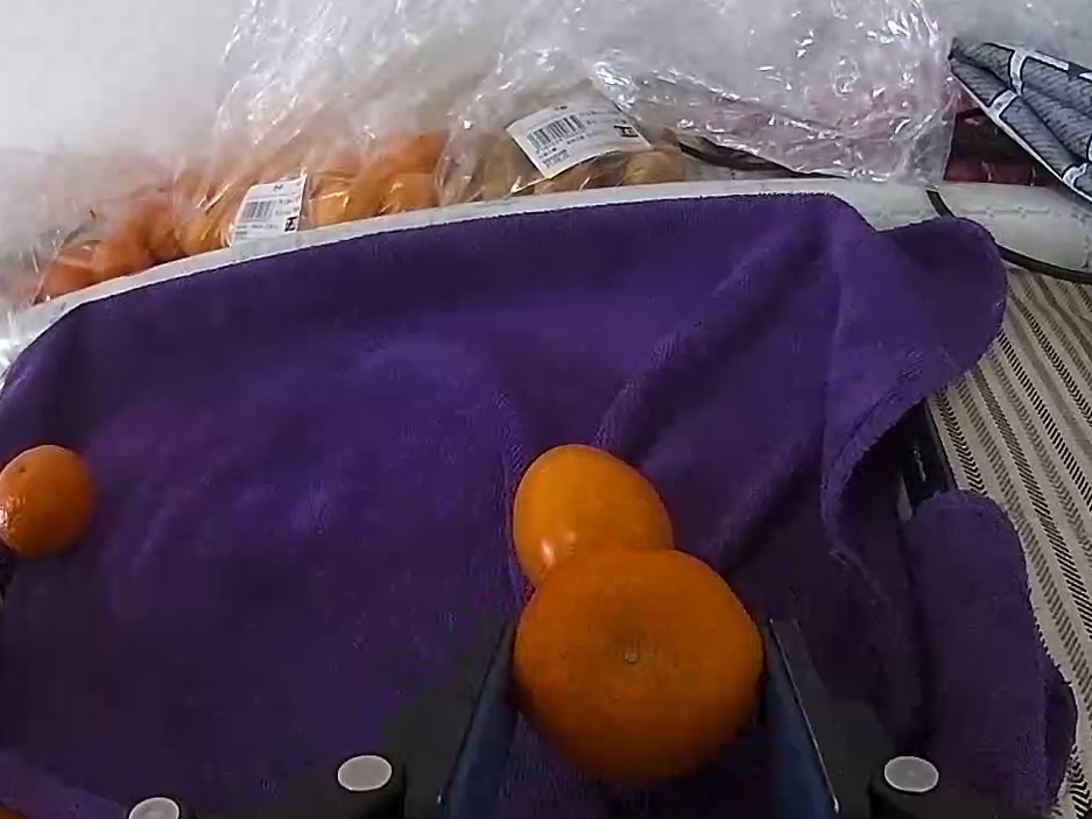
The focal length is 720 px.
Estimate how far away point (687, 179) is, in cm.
26.9
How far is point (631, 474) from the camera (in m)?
0.14
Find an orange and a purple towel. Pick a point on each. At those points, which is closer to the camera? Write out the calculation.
Orange: pixel (639, 652), depth ~ 10.2 cm
Purple towel: pixel (309, 437), depth ~ 20.9 cm
Depths: 10.2 < 20.9
Closer: orange
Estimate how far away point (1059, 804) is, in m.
0.11
